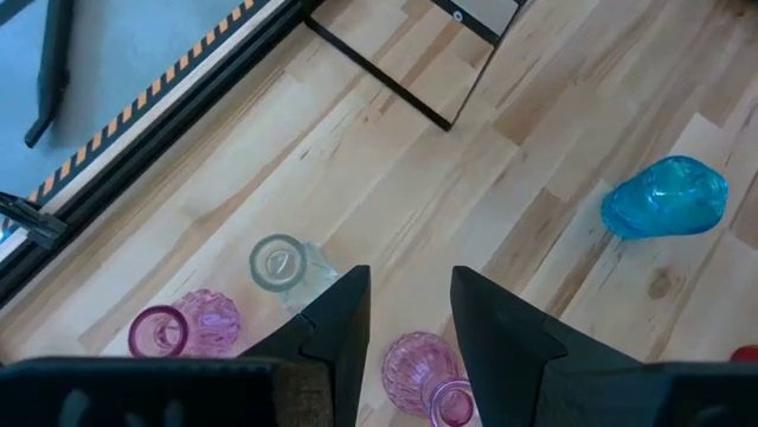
Query: From the camera's view, would pushing the blue vase at (669,202) on its left side make it slide toward the ribbed pink vase at (411,373)?
Result: No
Query: Which of the ribbed pink vase at (411,373) or the blue vase at (669,202) leaves more empty space between itself and the bottom of the image?
Result: The blue vase
Query: Seen from in front of a backlit sign showing this photo, does the ribbed pink vase at (411,373) appear to the left or right of the blue vase at (669,202)?
Result: Left
